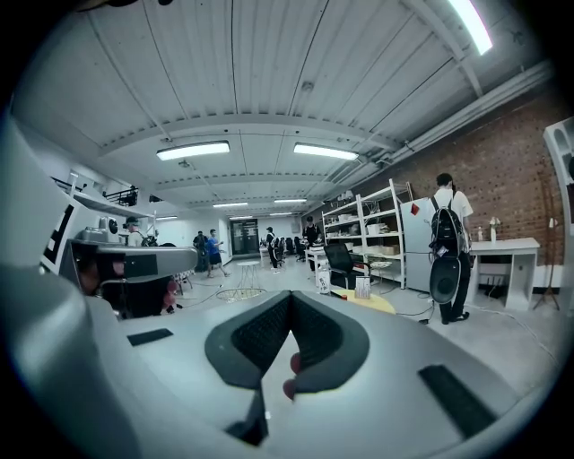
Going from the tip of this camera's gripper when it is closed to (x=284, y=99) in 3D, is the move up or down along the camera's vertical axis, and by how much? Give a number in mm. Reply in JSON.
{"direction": "up", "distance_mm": 1678}

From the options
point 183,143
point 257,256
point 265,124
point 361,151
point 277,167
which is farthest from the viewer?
point 257,256

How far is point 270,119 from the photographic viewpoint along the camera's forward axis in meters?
1.586

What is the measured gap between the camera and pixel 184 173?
276.4cm

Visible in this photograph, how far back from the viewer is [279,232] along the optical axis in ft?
19.799

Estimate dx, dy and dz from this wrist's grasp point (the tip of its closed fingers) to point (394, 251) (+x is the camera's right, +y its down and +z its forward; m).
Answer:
(1.913, 0.434, 1.975)

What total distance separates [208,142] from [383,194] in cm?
327.8

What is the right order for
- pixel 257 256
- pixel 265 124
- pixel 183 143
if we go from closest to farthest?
pixel 265 124
pixel 183 143
pixel 257 256

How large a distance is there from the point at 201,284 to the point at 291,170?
4073 mm

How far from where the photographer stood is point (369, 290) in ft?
2.430

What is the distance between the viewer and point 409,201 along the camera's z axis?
2176 mm

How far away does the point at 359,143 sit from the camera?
90.45 inches

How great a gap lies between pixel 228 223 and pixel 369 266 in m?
5.535

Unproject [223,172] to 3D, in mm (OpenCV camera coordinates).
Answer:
(-1668, -1328, 3112)

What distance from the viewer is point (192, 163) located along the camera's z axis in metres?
2.463

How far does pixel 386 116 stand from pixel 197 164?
3.776 m

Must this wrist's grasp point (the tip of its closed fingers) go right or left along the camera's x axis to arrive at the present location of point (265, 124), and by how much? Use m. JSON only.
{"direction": "left", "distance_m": 0.313}

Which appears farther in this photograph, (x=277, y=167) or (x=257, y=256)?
(x=257, y=256)

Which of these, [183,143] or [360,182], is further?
[360,182]

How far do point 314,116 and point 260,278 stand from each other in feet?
13.346

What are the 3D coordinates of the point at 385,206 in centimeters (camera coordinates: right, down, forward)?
(229.2, -43.5, 283.5)

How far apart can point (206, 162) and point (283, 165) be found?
1.790 m

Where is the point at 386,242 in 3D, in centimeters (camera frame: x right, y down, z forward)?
(230.0, 42.3, 281.1)

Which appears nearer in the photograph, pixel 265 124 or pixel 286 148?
pixel 265 124

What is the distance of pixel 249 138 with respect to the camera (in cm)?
208.1

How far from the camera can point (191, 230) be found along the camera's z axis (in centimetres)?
518.3

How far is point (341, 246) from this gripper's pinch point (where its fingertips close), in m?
2.281
